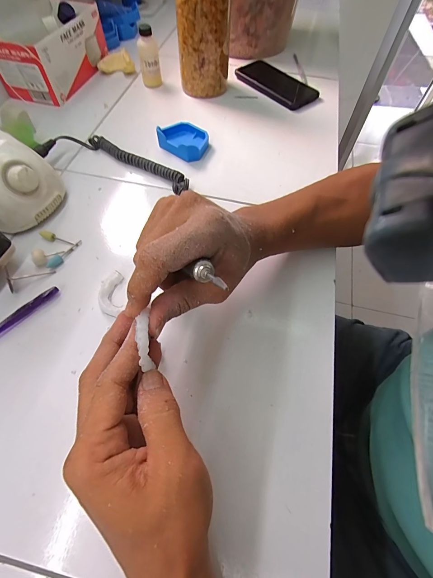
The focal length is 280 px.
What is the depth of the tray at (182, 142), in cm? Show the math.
Endpoints: (157, 126), (206, 151)
True size ≈ 8.7 cm
Size in the image = √((206 − 157)² + (151 − 126)²) = 55 px
Distance from the camera = focal length × true size / size in the image = 280 × 8.7 / 55 = 44.3 cm
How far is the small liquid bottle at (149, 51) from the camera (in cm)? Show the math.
Endpoints: (144, 22), (153, 88)
True size ≈ 12.0 cm
Size in the image = √((153 − 144)² + (88 − 22)²) = 67 px
Distance from the camera = focal length × true size / size in the image = 280 × 12.0 / 67 = 50.1 cm
